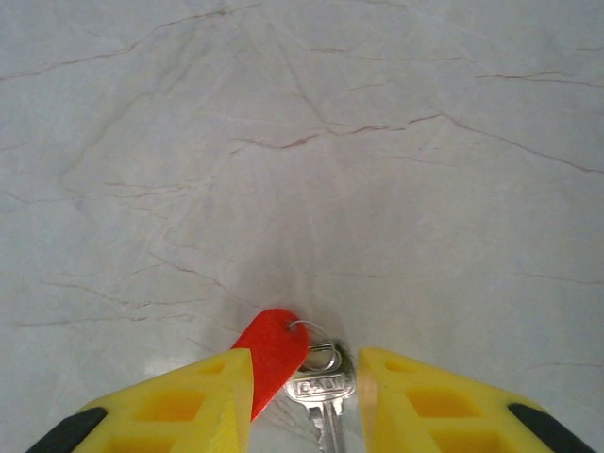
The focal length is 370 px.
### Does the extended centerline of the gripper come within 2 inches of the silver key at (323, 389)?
yes

